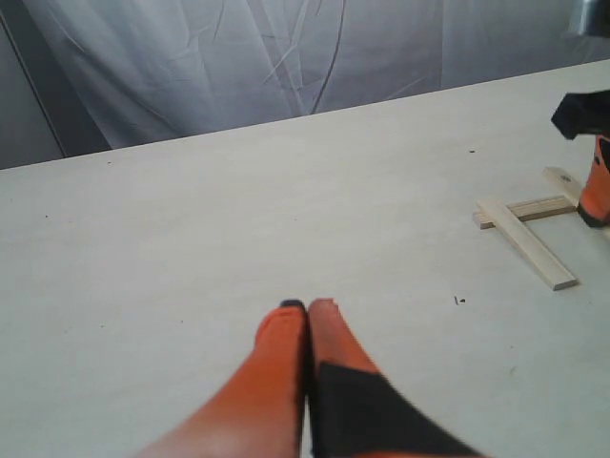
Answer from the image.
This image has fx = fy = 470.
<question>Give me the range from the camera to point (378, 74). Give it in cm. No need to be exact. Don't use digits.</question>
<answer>Eighty centimetres.</answer>
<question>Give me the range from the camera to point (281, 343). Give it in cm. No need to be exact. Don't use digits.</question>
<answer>Nine centimetres.</answer>
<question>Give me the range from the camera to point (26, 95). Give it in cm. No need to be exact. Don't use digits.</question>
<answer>Ninety-one centimetres.</answer>
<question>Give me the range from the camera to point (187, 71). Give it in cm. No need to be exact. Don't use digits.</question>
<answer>Seventy-nine centimetres.</answer>
